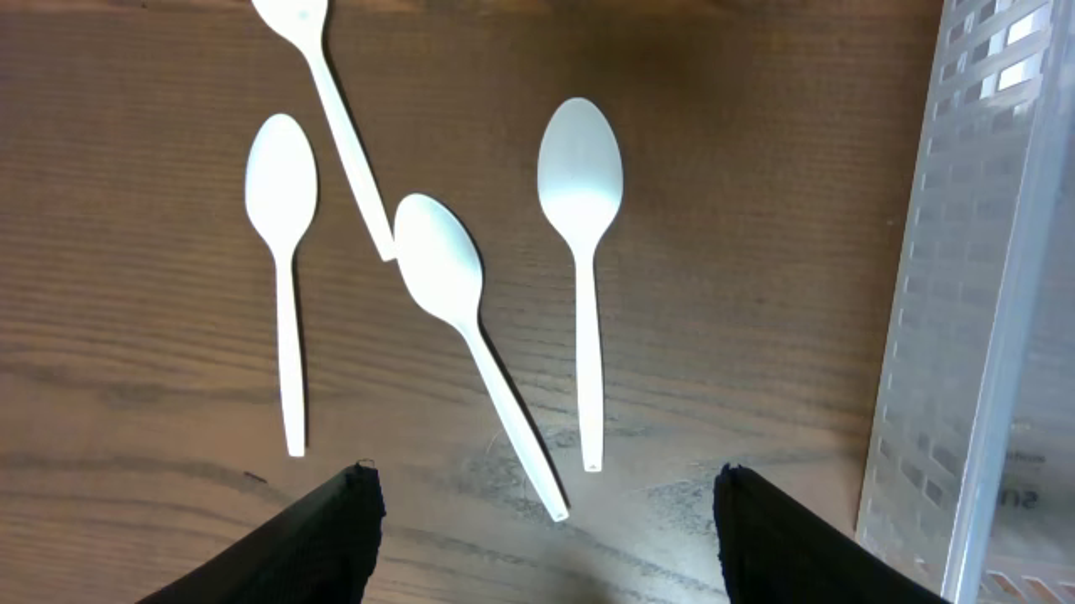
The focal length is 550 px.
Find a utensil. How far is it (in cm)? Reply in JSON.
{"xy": [580, 166], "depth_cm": 24.1}
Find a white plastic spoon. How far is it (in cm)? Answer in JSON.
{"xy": [281, 168], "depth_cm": 26.1}
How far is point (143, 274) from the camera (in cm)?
28.0
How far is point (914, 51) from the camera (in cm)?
21.8
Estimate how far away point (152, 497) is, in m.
0.296
